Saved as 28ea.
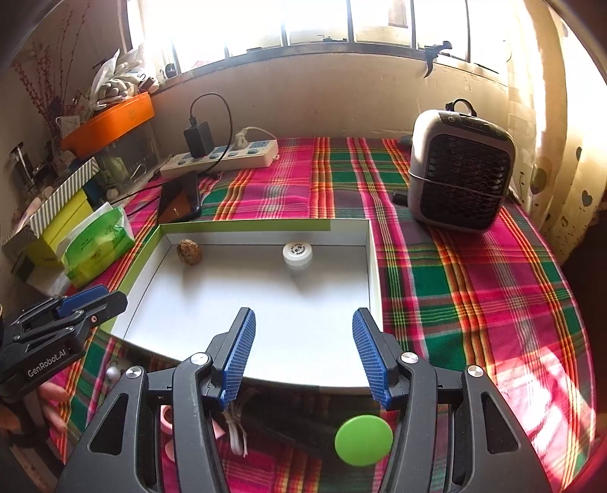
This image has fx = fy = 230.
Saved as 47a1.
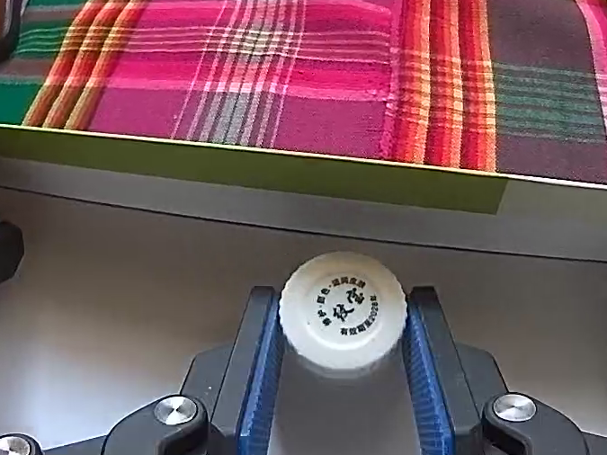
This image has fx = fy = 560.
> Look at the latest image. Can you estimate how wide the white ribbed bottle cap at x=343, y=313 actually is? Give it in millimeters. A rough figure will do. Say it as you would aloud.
Twenty-seven millimetres.
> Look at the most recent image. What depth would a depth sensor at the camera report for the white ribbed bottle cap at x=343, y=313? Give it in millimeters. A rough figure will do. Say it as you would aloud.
One hundred eleven millimetres.
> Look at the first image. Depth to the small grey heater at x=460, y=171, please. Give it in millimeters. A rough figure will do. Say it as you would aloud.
One hundred seventy-eight millimetres.
